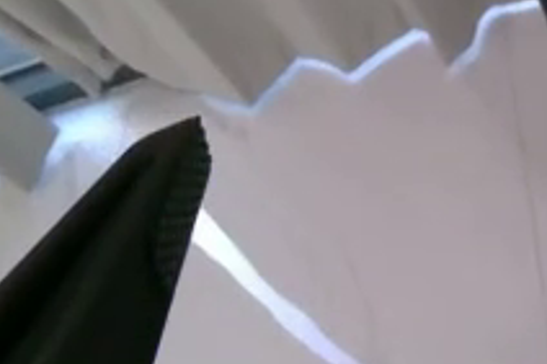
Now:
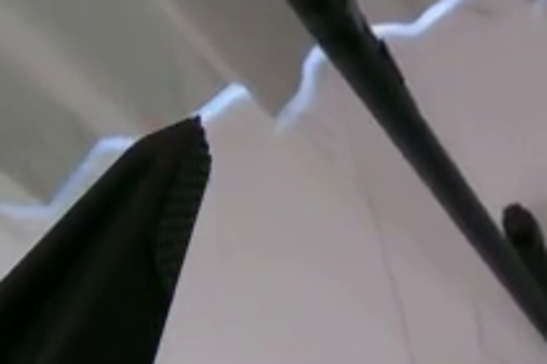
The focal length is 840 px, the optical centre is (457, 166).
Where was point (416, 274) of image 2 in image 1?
out of view
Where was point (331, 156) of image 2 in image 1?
[492, 102]
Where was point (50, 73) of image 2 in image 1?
out of view
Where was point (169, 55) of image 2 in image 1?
out of view
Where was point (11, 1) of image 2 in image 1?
out of view
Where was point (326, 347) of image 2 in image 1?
[471, 255]
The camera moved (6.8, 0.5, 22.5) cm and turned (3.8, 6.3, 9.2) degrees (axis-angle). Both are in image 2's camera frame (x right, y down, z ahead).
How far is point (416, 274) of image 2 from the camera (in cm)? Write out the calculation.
Match in image 1: out of view, so can't triangulate
Depth ~ 99.2 cm
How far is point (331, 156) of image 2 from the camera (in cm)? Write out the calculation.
Match in image 1: (492, 102)
Lens distortion: small
Corrected for the turn = (492, 102) rotated by (-3.8, -6.3, -9.2) degrees = (394, 160)
Shift in x = 394 - 331 = 63 px
Pixels from centre = 394 - 457 = -63 px
Depth = (focal length * move right - pixels from centre * move ahead) / shift = (840 * 6.8 - (-63) * 22.5) / 63 = (5712 - (-1417.5)) / 63 = 7129.5 / 63 = 113.2 cm
